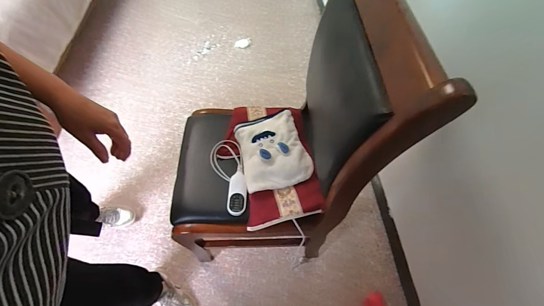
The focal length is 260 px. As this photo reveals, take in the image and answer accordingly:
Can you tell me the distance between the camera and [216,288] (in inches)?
39.85

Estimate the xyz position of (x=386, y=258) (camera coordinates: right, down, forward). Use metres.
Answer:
(0.455, 0.421, 1.050)

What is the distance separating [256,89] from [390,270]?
1.093 metres

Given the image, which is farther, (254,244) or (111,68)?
(111,68)

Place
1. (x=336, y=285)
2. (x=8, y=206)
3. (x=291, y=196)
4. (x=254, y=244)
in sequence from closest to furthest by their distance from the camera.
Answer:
(x=8, y=206), (x=291, y=196), (x=254, y=244), (x=336, y=285)

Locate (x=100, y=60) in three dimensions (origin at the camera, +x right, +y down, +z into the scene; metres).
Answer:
(-1.040, -0.562, 1.602)

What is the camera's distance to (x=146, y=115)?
1.431m

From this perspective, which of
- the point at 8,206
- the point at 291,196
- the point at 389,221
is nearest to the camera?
the point at 8,206

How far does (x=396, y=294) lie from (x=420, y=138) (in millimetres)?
885

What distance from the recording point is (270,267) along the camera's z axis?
1.046 meters

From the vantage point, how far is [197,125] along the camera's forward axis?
0.878 meters

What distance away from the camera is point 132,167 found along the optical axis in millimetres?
1280

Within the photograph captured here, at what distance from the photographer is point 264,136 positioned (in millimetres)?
750

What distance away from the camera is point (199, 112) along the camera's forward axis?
0.917 metres

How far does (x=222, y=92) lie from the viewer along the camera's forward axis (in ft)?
4.867

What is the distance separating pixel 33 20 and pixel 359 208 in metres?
1.891

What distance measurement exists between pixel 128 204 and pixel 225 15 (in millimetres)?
1344

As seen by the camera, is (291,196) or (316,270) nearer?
(291,196)

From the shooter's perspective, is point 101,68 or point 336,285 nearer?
point 336,285

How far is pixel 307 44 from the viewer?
1.635 m

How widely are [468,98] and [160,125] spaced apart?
1.373 m

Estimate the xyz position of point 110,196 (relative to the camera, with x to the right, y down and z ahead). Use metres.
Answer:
(-0.744, 0.200, 1.212)

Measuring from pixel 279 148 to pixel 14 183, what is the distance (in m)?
0.558
